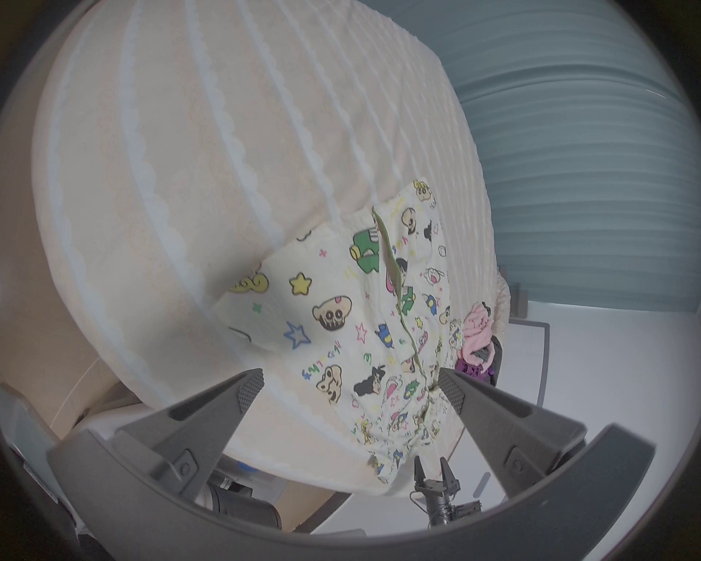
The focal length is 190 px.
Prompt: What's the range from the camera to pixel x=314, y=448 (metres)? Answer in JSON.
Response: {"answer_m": 0.19}

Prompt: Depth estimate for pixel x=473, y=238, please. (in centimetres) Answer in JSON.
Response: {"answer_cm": 62}

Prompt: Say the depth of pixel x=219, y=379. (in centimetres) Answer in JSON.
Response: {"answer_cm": 13}

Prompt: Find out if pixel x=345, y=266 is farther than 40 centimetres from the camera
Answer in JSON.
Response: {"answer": false}

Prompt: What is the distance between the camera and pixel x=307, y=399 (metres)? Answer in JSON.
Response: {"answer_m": 0.18}

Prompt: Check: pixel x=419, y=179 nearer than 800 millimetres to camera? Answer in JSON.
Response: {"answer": true}

